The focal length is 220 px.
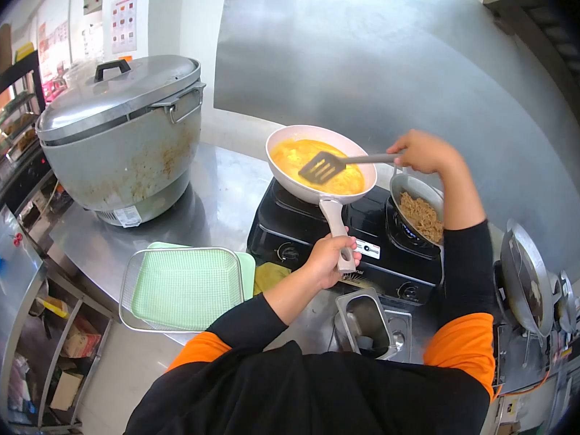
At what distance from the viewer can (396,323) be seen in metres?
0.546

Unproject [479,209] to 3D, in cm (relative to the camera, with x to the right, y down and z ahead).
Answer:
(25.3, -1.2, 21.6)

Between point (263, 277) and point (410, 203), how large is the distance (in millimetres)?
505

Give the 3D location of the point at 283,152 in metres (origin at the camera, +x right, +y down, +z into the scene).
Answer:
(-0.017, -0.190, 0.634)

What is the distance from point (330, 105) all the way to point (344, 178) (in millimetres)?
480

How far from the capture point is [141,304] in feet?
1.386

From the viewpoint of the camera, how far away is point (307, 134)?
66.8 centimetres

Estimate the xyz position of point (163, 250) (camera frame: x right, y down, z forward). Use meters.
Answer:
(-0.330, 0.086, 0.512)

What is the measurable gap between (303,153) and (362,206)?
10.01 inches

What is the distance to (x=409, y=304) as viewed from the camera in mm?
577

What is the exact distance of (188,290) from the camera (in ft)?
1.605

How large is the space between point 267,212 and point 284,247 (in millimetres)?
103

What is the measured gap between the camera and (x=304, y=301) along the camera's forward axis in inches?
13.20

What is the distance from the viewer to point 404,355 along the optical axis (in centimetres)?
48.6

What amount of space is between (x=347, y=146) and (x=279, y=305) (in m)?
0.541

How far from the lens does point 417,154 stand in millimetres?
261

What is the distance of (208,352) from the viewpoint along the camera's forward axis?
24.9cm

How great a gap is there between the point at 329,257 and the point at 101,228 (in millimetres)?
733
